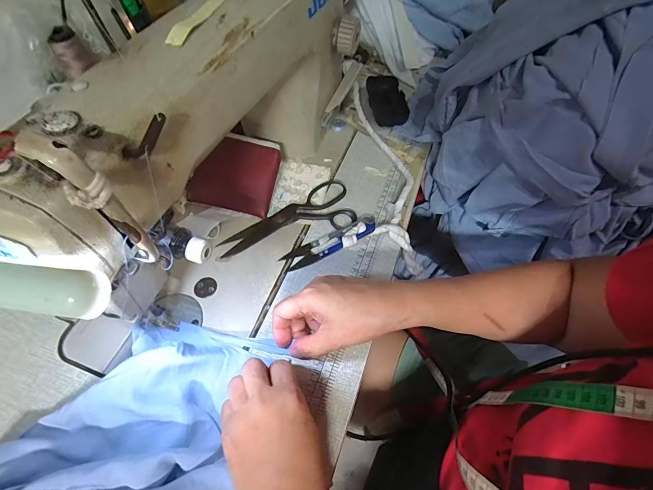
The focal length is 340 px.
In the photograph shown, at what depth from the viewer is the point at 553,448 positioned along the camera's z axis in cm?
23.2

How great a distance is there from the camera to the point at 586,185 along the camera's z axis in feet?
1.204

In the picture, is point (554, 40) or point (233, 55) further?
point (554, 40)

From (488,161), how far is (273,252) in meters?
0.278

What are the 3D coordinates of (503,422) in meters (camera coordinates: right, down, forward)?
(0.155, 0.155, 0.301)

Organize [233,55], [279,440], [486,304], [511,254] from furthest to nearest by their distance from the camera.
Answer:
1. [511,254]
2. [486,304]
3. [233,55]
4. [279,440]

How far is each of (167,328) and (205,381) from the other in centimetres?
7.1

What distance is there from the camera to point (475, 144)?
41.9 centimetres

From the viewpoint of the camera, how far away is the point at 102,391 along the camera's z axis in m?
0.280

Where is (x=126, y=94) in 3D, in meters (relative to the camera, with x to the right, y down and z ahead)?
(-0.124, -0.094, 0.214)

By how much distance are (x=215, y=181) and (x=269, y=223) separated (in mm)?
84

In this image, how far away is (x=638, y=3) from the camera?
37.2cm

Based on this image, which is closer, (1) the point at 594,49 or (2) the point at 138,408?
(2) the point at 138,408

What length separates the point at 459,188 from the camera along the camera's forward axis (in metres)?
0.444

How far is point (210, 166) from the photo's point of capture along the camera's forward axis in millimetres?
421

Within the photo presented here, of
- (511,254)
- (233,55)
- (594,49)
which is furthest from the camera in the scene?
(511,254)

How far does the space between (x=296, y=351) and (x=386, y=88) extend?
1.518 feet

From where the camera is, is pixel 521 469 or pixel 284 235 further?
pixel 284 235

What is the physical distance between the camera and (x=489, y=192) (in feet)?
1.358

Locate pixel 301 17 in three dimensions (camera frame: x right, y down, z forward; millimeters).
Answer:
(-25, -227, 343)

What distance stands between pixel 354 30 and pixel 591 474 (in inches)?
18.32

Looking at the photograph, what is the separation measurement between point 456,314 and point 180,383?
255 mm

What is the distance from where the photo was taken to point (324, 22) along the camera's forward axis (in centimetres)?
39.2
